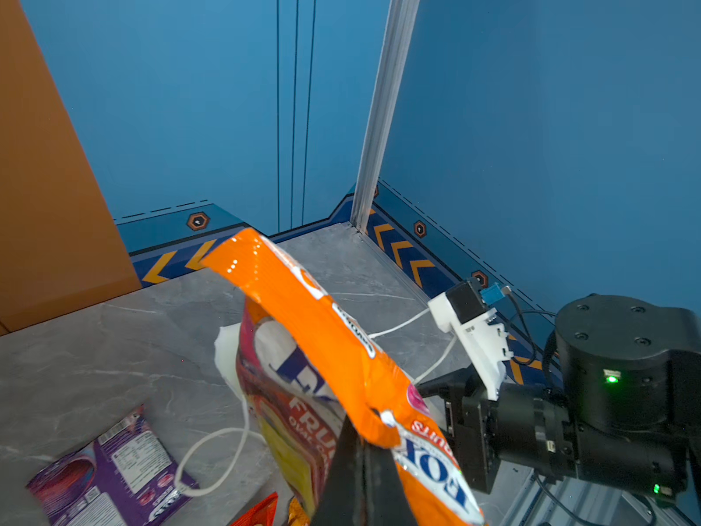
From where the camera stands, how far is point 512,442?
225 mm

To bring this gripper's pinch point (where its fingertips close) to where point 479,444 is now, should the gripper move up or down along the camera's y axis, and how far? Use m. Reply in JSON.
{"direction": "down", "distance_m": 0.079}

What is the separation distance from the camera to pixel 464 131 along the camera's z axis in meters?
0.601

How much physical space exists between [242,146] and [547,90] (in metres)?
0.566

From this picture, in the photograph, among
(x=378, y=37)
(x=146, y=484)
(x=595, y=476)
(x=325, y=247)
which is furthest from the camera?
(x=325, y=247)

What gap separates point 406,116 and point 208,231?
1.738 ft

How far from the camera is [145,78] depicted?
46.1 cm

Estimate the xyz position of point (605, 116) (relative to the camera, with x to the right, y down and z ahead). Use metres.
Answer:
(0.380, -0.204, 0.417)

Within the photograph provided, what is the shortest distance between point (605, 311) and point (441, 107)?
0.556 m

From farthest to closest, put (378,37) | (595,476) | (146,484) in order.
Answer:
(378,37) > (146,484) > (595,476)

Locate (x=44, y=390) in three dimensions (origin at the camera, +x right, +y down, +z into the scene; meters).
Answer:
(-0.481, 0.188, 0.490)

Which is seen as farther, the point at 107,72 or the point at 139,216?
the point at 139,216

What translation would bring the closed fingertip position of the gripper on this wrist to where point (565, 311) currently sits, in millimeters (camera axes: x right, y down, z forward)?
(150, -17, 108)

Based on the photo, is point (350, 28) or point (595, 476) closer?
point (595, 476)

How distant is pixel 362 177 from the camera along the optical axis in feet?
2.839

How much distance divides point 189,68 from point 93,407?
526 millimetres

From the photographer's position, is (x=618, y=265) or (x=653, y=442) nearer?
(x=653, y=442)

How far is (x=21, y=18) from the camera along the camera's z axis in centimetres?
36.2

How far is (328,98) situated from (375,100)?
136 mm

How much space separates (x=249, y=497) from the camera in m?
0.436

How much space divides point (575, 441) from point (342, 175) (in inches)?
29.15

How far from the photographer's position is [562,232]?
0.510 meters

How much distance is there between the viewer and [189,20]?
0.449m

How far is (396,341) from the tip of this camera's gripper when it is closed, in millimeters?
580

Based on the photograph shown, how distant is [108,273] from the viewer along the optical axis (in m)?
0.607

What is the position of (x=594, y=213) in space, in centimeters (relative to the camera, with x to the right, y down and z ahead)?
(40.2, -7.7, 46.4)

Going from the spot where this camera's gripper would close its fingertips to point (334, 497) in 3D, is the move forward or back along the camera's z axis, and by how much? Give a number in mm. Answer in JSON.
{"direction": "back", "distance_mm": 34}
